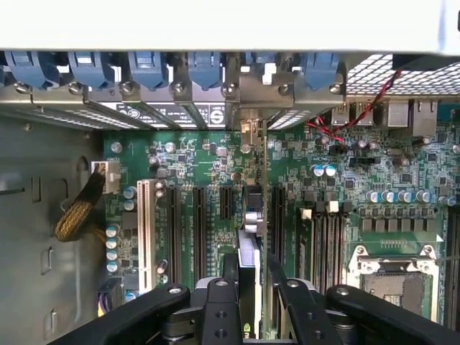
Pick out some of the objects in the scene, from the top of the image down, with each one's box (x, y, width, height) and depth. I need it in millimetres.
1. blue plastic clip: [4, 51, 56, 39], 96 mm
2. blue plastic clip: [68, 52, 47, 37], 97 mm
3. blue plastic clip: [129, 52, 40, 39], 97 mm
4. blue plastic clip: [188, 52, 34, 39], 97 mm
5. blue plastic clip: [301, 52, 38, 39], 97 mm
6. green motherboard: [104, 121, 356, 202], 217 mm
7. white expansion slot: [137, 180, 19, 115], 210 mm
8. black expansion slot: [193, 186, 14, 98], 217 mm
9. black memory slot: [167, 186, 15, 97], 216 mm
10. black expansion slot: [220, 186, 13, 34], 218 mm
11. black expansion slot: [270, 186, 16, 79], 213 mm
12. silver capacitor: [415, 190, 16, 13], 217 mm
13. silver capacitor: [366, 190, 12, 13], 216 mm
14. silver capacitor: [397, 190, 15, 13], 217 mm
15. silver capacitor: [382, 190, 13, 13], 216 mm
16. silver capacitor: [438, 196, 18, 11], 216 mm
17. silver capacitor: [156, 259, 11, 16], 219 mm

